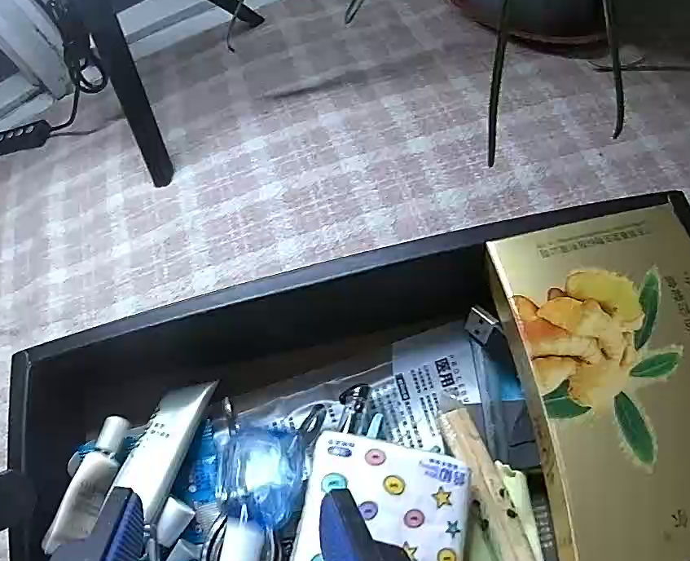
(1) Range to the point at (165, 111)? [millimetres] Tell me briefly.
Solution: About 320 millimetres from the camera.
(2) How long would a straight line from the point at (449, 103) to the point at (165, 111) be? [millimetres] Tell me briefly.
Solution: 186 millimetres or so.
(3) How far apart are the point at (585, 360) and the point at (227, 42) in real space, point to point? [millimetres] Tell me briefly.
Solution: It's about 322 millimetres.
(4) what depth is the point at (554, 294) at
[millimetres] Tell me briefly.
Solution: Estimated at 165 millimetres.
